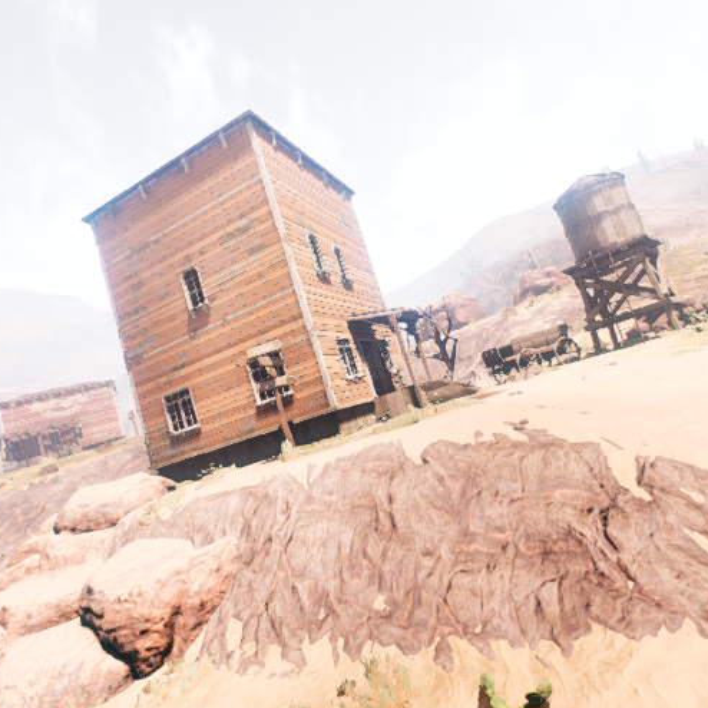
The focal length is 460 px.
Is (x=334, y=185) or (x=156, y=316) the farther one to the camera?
(x=334, y=185)

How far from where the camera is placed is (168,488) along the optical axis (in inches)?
534

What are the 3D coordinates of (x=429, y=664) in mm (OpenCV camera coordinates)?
(822, 3375, 4981)

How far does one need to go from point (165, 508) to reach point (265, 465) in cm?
273

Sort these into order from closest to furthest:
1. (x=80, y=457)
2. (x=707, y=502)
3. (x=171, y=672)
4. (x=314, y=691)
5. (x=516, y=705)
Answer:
(x=516, y=705)
(x=707, y=502)
(x=314, y=691)
(x=171, y=672)
(x=80, y=457)

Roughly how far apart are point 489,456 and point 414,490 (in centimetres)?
123

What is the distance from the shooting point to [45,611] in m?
9.12

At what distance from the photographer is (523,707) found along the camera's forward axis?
150 inches

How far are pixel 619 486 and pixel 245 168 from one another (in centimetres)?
1456

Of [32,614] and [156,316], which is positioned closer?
[32,614]

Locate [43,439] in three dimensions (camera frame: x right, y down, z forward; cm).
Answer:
(-3131, 859, 4740)

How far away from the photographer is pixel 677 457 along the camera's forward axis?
531cm

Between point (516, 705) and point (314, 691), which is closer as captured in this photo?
point (516, 705)

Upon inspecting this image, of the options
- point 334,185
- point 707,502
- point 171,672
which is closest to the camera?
point 707,502

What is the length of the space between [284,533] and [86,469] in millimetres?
33130

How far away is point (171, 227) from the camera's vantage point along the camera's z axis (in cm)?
1692

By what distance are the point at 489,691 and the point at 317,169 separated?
19.4m

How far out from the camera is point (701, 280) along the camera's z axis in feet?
84.3

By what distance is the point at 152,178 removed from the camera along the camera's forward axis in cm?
1719

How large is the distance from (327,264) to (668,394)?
12.1m

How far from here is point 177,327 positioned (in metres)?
16.8

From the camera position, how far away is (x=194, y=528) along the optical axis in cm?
936

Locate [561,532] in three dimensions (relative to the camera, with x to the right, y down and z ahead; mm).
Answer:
(2443, 2101, 5339)
